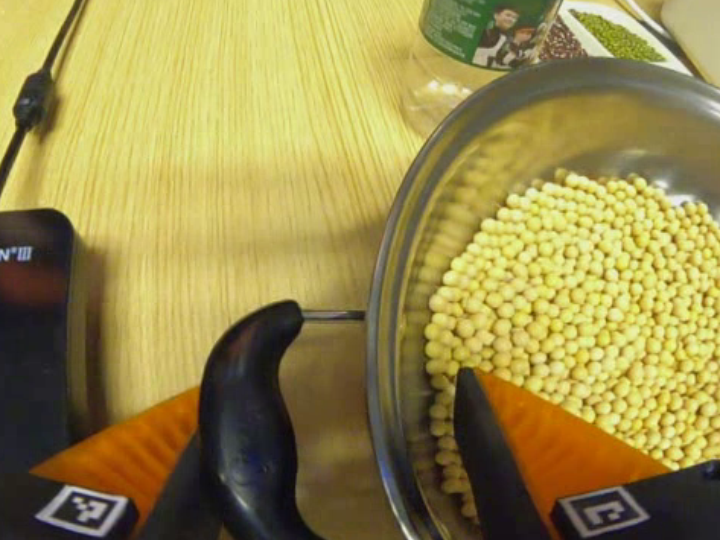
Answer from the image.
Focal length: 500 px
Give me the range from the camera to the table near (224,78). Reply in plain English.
Around 23.8 centimetres.
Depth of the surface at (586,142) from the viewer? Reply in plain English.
Depth: 18.5 centimetres.
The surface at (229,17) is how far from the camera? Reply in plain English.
Looks like 26.5 centimetres.
